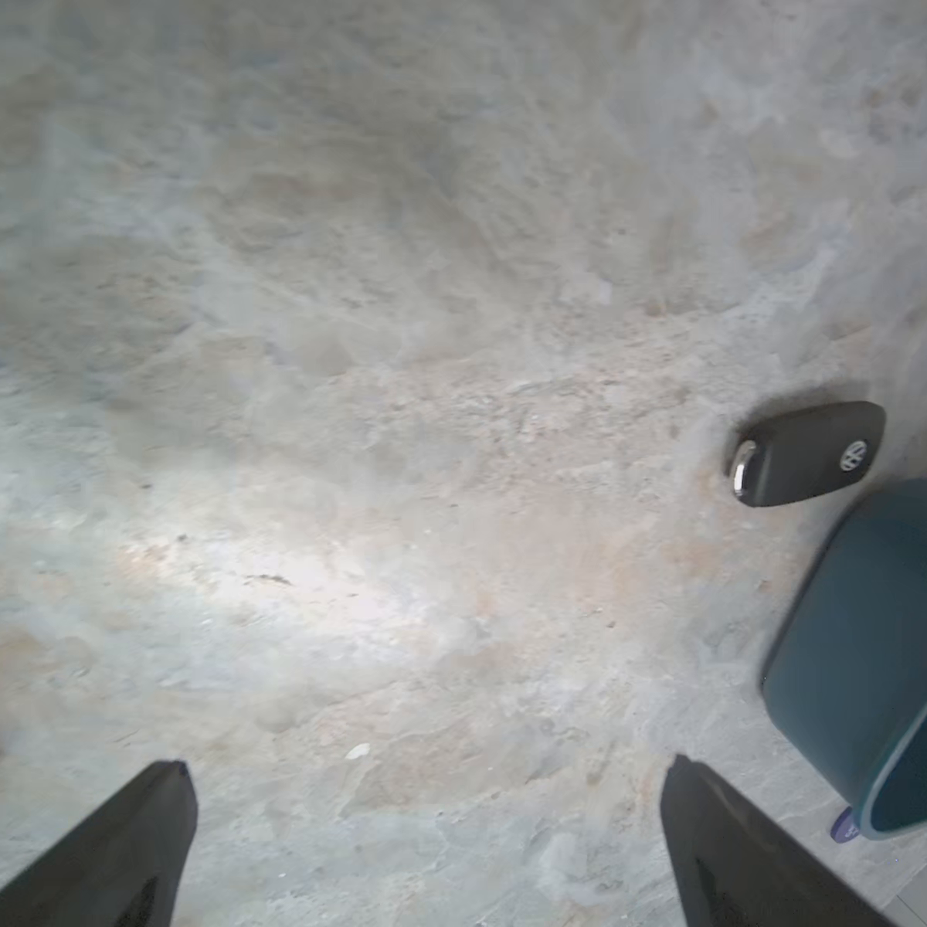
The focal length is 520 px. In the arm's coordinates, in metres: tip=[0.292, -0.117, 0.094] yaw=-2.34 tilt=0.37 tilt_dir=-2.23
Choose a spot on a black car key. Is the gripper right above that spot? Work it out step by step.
Black car key: at (809, 452)
Spot straight below the gripper: (339, 549)
Error right in the picture ≈ 0.175 m
Error up in the picture ≈ 0.015 m
Picture right, in the arm's axes = (cos(yaw), sin(yaw)) = (cos(-2.34), sin(-2.34)) = (-0.696, -0.718)
Picture up, in the arm's axes = (-sin(yaw), cos(yaw)) = (0.718, -0.696)
Move = error right · picture right + error up · picture up = 0.175 · (-0.696, -0.718) + 0.015 · (0.718, -0.696) = (-0.111, -0.136) m
Target = tip + move = (0.292, -0.117) + (-0.111, -0.136) = (0.181, -0.253) m
Length of the move = √((-0.111)² + (-0.136)²) = 0.176 m
Lined up (within 0.02 m)? 0.176 ≥ 0.02, so no
